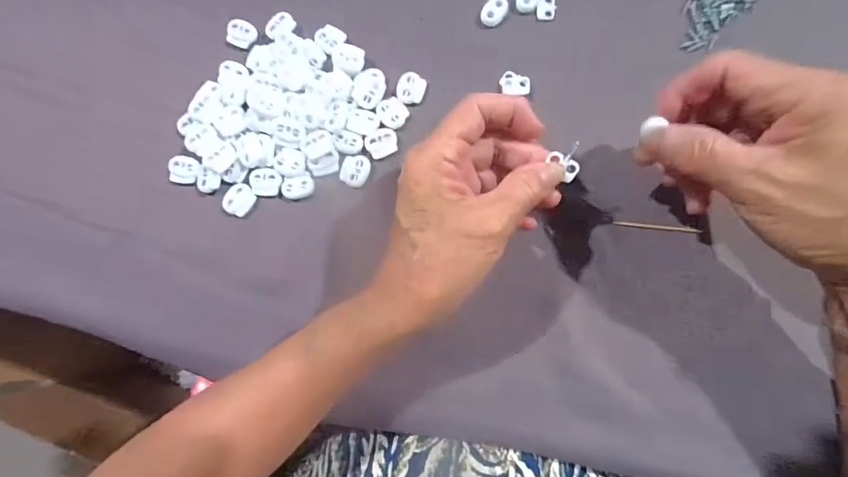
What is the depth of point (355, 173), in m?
0.280
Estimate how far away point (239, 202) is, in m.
0.283
